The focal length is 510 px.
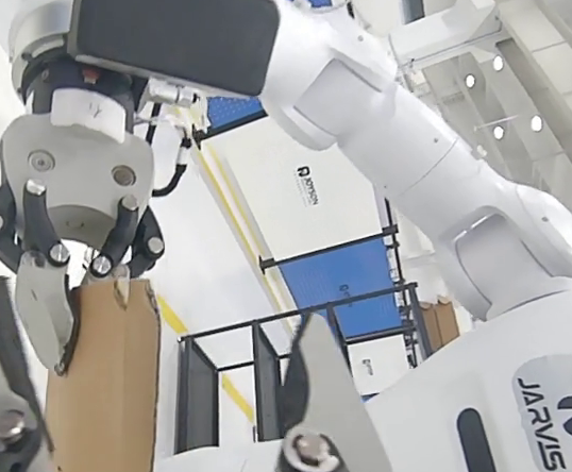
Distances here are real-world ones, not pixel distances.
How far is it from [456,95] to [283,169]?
3.014 meters

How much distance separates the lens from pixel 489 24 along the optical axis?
5.641 meters

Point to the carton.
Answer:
[105,404]

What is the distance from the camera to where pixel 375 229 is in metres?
4.050

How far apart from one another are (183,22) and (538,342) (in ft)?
1.263

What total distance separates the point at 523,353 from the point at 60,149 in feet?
1.243

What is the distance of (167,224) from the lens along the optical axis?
2.636m

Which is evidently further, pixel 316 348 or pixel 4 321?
pixel 316 348

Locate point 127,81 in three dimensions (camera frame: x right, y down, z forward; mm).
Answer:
(-81, -80, 267)

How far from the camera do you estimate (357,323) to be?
3.600 m

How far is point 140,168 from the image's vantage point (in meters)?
0.250

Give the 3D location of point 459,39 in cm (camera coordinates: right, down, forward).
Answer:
(162.0, -184.4, 563.4)

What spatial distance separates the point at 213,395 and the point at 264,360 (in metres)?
0.396

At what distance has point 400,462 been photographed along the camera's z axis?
1.476 feet

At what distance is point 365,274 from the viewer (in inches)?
160.83

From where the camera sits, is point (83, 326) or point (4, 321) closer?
point (4, 321)

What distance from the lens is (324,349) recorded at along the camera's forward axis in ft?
0.390

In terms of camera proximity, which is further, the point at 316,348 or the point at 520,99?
the point at 520,99
